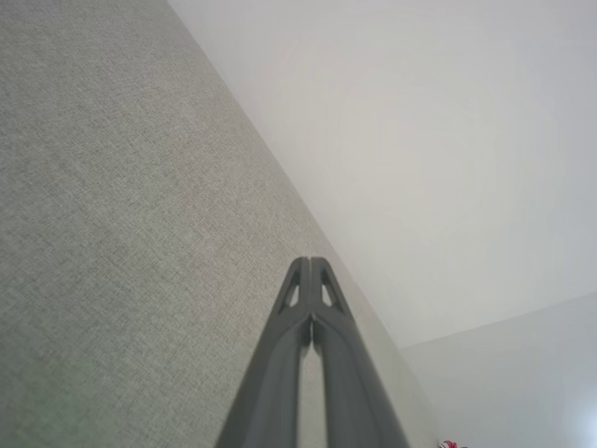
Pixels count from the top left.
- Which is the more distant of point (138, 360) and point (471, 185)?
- My answer is point (471, 185).
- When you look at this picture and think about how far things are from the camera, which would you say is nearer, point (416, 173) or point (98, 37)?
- Should be point (98, 37).
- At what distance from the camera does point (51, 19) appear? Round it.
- Somewhere near 20 cm.
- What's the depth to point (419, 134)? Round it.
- The camera is 52 cm from point (419, 134).
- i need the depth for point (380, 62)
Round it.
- 47 cm.
